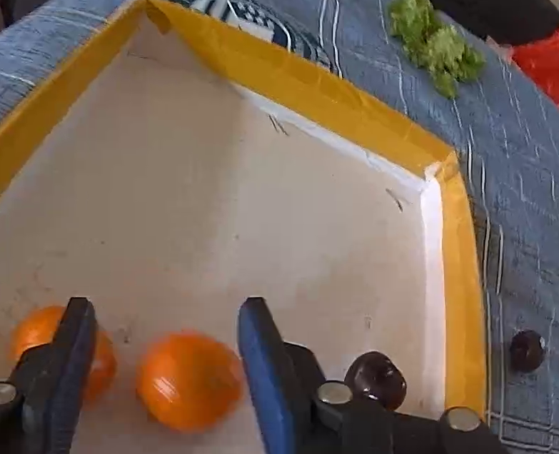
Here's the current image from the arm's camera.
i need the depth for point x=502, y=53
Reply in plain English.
I'd estimate 1098 millimetres.
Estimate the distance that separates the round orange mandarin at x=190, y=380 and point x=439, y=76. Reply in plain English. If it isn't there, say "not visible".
Around 420 millimetres.
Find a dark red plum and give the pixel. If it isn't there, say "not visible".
x=381, y=377
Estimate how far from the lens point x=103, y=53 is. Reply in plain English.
Somewhere near 204 millimetres.
